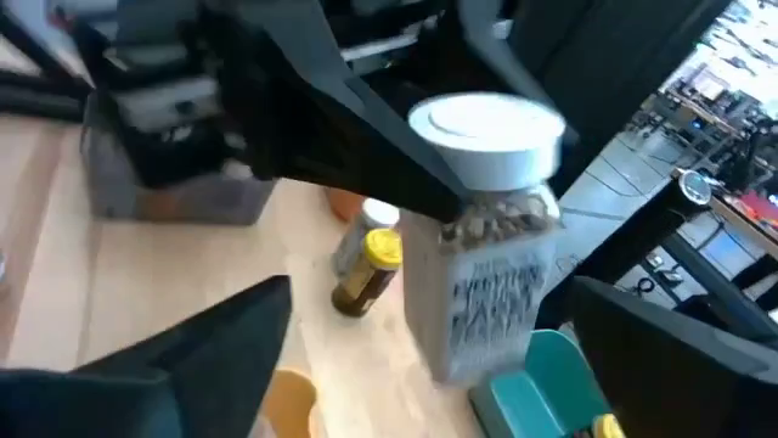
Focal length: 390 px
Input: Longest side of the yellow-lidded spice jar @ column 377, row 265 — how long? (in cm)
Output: 11.7 cm
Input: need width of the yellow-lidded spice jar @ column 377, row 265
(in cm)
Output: 4.4 cm
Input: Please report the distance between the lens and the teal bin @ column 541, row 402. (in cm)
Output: 49.6 cm
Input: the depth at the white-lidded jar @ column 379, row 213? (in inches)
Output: 17.9 in
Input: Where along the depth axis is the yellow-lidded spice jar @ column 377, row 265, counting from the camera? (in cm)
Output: 41.1 cm
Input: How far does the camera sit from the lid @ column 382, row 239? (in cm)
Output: 42.2 cm
